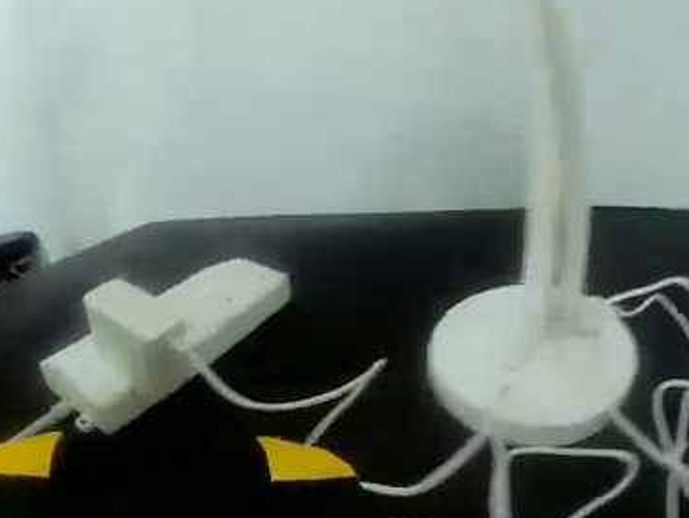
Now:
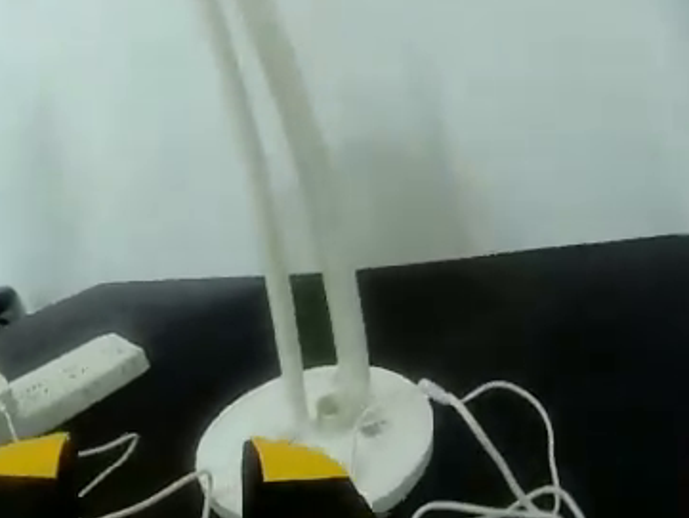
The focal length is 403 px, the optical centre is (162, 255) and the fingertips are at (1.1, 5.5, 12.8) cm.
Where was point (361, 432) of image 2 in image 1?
[587, 335]
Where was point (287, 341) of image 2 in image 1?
[543, 248]
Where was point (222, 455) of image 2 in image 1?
[474, 371]
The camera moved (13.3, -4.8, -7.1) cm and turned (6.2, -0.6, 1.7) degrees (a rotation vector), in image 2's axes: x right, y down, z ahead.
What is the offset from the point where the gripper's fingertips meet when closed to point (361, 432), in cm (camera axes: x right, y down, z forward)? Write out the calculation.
Match in image 1: (587, 335)
Lens distortion: too large to triangulate
Estimated depth ~ 19.2 cm
Right of the camera ~ 11.3 cm
Down from the camera ~ 10.0 cm
From the fingertips = (right, down, depth) - fingertips = (11.3, 10.0, 19.2) - (1.1, 5.5, 12.8) = (10.2, 4.5, 6.4) cm
If I closed now, would that point be between the fingertips? no
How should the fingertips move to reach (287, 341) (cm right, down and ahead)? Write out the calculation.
Match in image 1: (543, 248)
Lens distortion: too large to triangulate
Estimated depth ~ 20.4 cm
Right of the camera ~ 6.7 cm
Down from the camera ~ 4.5 cm
From the fingertips = (right, down, depth) - fingertips = (6.7, 4.5, 20.4) - (1.1, 5.5, 12.8) = (5.6, -1.0, 7.6) cm
If I closed now, would that point be between the fingertips? no
